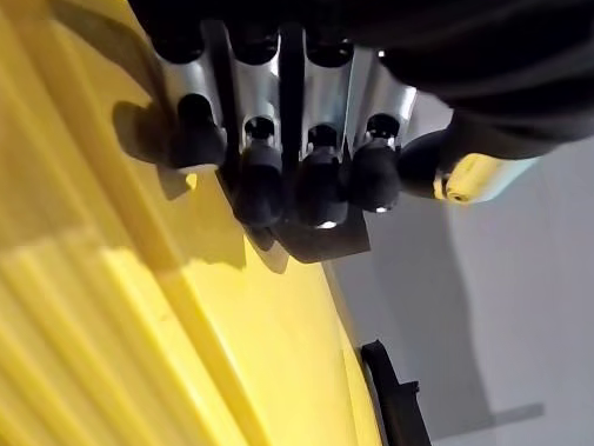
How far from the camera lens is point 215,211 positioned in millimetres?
132

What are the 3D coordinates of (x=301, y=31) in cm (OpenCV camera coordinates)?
(0.1, -4.3, 8.7)

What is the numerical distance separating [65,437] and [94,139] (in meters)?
0.083

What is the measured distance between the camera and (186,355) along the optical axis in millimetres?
92

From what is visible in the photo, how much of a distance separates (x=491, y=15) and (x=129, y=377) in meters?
0.102

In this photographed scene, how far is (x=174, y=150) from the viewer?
95 millimetres

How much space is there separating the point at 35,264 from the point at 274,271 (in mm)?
116

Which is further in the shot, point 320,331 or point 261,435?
point 320,331

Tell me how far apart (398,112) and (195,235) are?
65mm

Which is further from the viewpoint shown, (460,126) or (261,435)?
(261,435)

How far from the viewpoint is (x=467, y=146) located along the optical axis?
8.1 centimetres

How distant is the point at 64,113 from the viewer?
8.2 cm

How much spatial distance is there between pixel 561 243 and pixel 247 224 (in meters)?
0.713

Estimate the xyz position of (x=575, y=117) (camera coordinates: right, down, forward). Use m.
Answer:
(0.041, -0.016, 0.058)

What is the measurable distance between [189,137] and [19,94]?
3.6 centimetres

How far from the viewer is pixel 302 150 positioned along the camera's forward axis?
0.353 feet

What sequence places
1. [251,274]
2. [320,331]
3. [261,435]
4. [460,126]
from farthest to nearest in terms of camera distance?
[320,331] → [251,274] → [261,435] → [460,126]

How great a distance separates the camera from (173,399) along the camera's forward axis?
9.2 cm

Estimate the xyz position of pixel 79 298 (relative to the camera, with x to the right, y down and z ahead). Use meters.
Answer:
(-0.051, 0.018, 0.083)

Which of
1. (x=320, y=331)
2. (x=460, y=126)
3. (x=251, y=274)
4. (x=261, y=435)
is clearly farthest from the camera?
(x=320, y=331)

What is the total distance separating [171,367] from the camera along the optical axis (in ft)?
0.289

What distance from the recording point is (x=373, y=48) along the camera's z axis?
0.208 feet

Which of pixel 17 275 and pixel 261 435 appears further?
pixel 261 435
